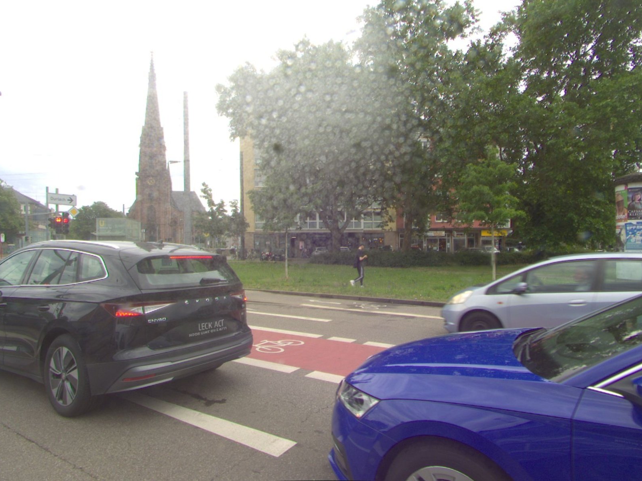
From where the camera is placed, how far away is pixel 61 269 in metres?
4.02

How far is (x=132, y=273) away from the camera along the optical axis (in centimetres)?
354

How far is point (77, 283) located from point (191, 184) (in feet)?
67.8

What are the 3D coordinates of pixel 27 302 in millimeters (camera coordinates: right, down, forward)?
(-2931, 594, 3940)

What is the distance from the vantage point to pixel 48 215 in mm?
47828

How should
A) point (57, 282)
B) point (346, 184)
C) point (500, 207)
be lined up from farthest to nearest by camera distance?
1. point (346, 184)
2. point (500, 207)
3. point (57, 282)

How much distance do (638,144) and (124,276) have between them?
2792cm

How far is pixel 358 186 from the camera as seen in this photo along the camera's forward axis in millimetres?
27581

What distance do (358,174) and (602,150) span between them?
14.1 m

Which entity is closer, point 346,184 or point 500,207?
point 500,207

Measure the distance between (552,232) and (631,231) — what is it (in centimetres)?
1213

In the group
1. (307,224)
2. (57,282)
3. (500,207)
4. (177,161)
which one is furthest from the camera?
(307,224)

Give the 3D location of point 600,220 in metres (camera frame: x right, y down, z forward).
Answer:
(15.78, -1.08, 22.20)

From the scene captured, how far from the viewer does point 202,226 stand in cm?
2807

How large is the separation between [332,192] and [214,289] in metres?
27.9

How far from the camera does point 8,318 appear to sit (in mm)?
4175

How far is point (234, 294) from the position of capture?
14.1 feet

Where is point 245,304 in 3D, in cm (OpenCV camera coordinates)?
(-84, 69, 440)

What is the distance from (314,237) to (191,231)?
97.8 ft

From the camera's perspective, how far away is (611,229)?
2329 centimetres

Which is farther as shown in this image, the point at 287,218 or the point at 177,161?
the point at 177,161

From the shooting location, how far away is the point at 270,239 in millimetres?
51253

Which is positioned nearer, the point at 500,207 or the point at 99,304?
the point at 99,304
